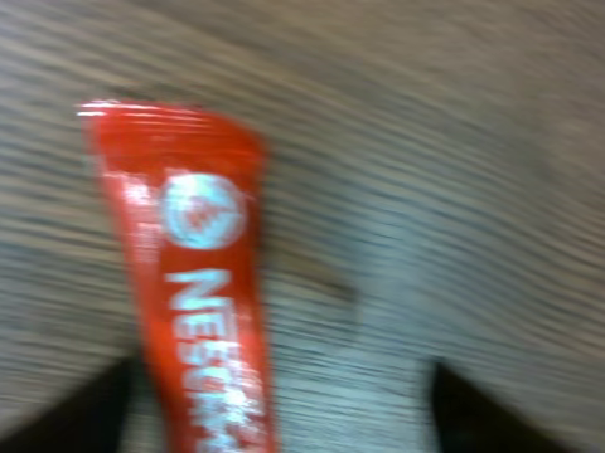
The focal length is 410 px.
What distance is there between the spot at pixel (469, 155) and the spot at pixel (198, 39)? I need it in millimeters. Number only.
72
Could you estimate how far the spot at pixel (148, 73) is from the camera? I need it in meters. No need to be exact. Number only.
0.08
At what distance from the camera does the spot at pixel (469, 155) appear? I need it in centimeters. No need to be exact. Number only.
11
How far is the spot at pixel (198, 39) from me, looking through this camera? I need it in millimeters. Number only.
80
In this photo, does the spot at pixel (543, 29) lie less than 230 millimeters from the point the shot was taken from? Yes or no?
Yes
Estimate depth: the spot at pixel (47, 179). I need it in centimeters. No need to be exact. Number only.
8
